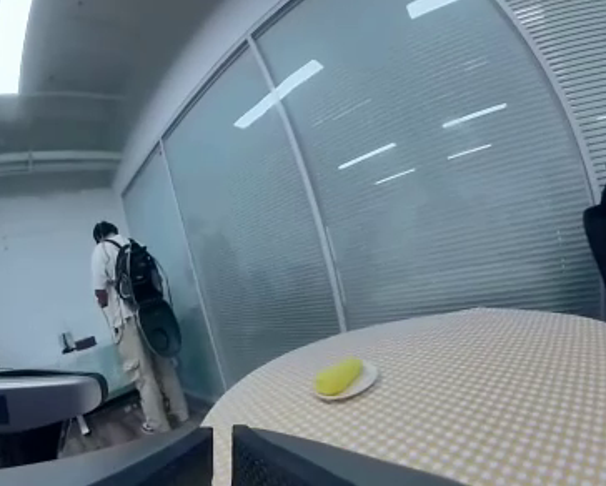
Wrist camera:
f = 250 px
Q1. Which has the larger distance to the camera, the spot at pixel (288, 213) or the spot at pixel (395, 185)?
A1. The spot at pixel (288, 213)

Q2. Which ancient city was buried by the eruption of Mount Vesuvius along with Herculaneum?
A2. Pompeii was buried by the eruption in AD 79.

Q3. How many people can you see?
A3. Just one.

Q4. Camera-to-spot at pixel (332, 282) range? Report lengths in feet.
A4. Roughly 4.0 ft

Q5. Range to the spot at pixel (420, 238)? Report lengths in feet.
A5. Roughly 3.3 ft

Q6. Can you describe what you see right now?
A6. I see a room with a checkered tablecloth on a table, a yellow object on a small white plate, glass partitions with blinds, and a person with a backpack facing away.

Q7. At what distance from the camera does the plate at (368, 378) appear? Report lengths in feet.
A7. Roughly 1.7 ft

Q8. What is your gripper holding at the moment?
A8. Nothing.

